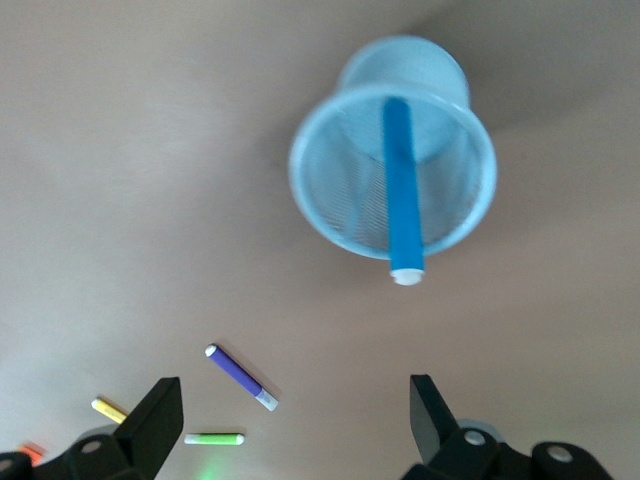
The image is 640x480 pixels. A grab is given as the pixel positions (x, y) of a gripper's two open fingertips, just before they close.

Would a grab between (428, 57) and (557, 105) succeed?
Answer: No

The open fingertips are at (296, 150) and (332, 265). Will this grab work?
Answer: No

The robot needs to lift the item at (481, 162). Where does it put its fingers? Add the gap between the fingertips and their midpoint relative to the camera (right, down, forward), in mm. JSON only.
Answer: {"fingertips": [[367, 142], [503, 230]], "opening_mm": 81, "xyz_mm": [56, -26, 187]}

